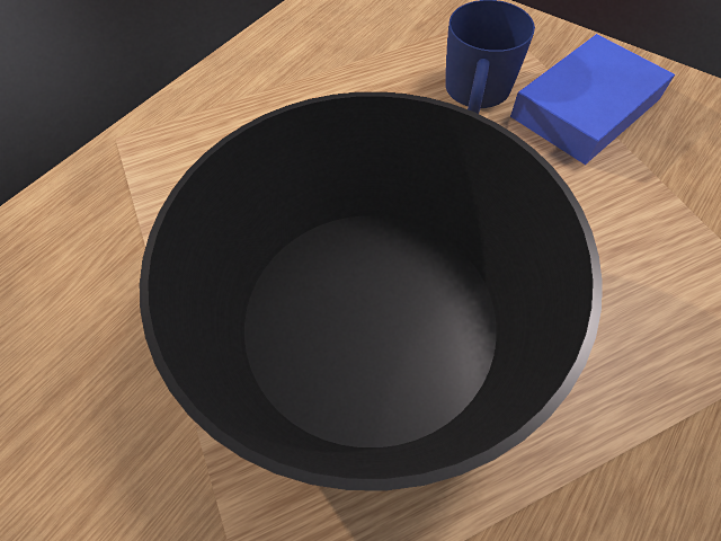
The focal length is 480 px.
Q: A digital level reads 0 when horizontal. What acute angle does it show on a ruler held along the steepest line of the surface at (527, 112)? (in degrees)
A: About 90 degrees
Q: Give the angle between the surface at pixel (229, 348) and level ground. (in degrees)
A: About 69 degrees
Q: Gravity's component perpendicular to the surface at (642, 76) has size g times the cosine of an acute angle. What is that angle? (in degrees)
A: About 0 degrees
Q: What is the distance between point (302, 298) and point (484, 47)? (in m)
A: About 0.303 metres
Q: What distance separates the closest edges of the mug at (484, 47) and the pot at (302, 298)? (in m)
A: About 0.082 metres
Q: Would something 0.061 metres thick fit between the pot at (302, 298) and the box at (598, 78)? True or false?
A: True
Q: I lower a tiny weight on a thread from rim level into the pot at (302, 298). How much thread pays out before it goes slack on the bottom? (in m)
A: About 0.091 metres
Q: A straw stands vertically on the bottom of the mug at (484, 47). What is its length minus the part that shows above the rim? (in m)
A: About 0.056 metres
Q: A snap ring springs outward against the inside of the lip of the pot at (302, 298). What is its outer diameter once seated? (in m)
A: About 0.229 metres
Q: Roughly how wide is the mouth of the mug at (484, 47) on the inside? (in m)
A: About 0.068 metres
